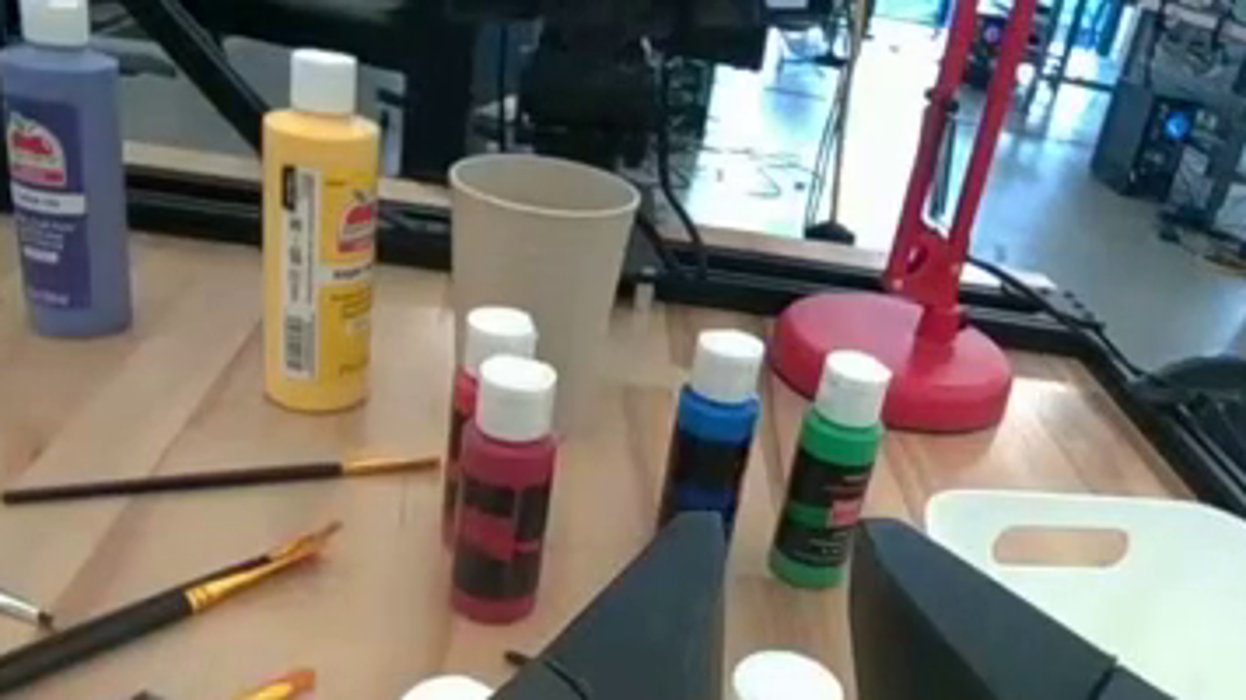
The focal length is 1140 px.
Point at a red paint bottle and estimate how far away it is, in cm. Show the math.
Position in the image: (509, 449)
Edges: (461, 487), (552, 493)
Span in the image = sqrt((552 - 461)**2 + (493 - 487)**2) = 91 px
Physical span ~ 3.2 cm
Depth = focal length * physical span / span in the image = 1140 * 3.2 / 91 = 40.1 cm
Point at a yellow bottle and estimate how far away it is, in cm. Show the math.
Position in the image: (323, 141)
Edges: (322, 54), (322, 411)
Span in the image = 411 - 54 = 357 px
Physical span ~ 16.3 cm
Depth = focal length * physical span / span in the image = 1140 * 16.3 / 357 = 52.1 cm
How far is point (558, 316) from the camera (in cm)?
51.2
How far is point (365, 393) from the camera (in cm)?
57.1
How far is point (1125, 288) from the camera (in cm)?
388.4
